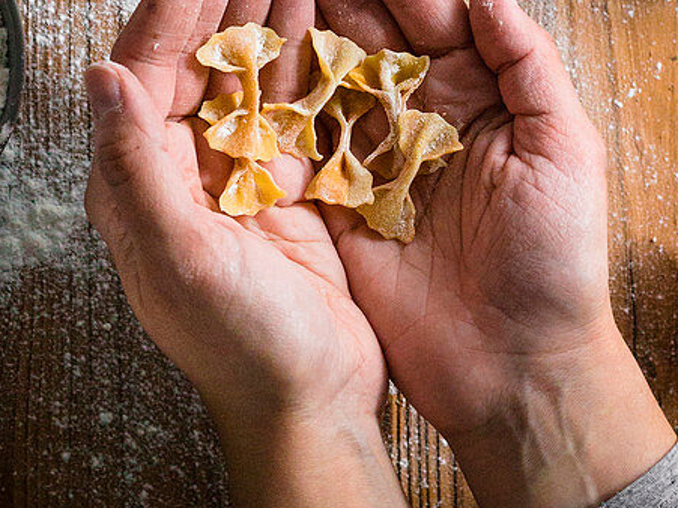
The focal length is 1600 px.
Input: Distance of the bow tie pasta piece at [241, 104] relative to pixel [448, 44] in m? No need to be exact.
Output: Straight line: 0.07 m.
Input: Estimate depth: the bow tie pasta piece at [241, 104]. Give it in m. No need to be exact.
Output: Somewhere near 0.49 m.
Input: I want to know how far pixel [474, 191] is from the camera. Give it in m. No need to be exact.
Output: 0.49 m or so.
